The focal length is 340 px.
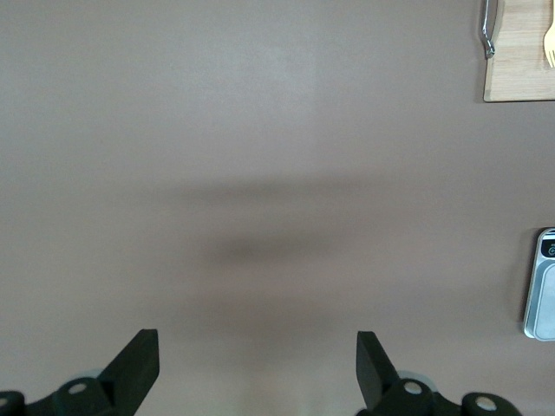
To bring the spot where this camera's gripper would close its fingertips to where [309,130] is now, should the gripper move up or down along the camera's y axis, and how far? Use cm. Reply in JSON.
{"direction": "up", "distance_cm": 18.2}

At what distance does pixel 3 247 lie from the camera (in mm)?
527

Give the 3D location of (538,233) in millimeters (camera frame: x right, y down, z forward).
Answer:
(430, 36, 554)

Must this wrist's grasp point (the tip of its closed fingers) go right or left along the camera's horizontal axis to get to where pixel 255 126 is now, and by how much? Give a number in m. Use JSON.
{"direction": "left", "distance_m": 0.026}

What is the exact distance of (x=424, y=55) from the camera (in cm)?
47.5

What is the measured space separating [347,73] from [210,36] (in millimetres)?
197

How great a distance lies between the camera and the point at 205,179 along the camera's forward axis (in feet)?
1.675

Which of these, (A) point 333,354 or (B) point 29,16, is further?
(A) point 333,354

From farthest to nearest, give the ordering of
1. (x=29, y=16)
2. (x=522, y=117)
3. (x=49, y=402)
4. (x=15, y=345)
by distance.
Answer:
1. (x=15, y=345)
2. (x=522, y=117)
3. (x=29, y=16)
4. (x=49, y=402)

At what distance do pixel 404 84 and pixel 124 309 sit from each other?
57.0 cm

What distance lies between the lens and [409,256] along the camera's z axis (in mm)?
556

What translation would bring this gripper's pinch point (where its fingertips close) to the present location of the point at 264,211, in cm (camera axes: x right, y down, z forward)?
(-1.5, -6.3, 36.3)

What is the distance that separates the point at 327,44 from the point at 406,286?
40.4 centimetres

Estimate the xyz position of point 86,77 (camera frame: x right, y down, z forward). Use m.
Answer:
(-0.271, -0.188, 0.466)

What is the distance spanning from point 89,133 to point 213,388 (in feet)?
1.585

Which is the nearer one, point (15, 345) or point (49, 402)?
point (49, 402)

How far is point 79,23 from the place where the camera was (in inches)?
17.66

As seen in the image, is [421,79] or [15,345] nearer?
[421,79]

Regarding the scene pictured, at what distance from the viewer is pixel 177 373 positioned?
0.601 metres

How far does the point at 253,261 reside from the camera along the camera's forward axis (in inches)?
21.60

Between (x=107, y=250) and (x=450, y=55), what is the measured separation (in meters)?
0.596

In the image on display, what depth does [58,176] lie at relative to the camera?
0.501 m

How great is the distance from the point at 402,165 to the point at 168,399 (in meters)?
0.583

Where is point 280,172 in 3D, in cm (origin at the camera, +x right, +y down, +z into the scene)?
(0.1, -6.0, 51.1)

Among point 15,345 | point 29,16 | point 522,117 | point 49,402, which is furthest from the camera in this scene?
point 15,345

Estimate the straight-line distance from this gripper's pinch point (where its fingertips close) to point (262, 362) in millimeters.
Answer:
485

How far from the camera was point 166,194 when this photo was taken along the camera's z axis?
0.514m
